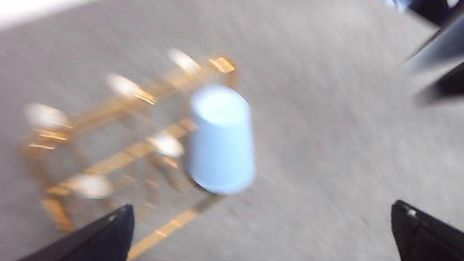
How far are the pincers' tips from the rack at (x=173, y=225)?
38.6 centimeters
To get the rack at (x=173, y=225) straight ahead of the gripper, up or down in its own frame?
down
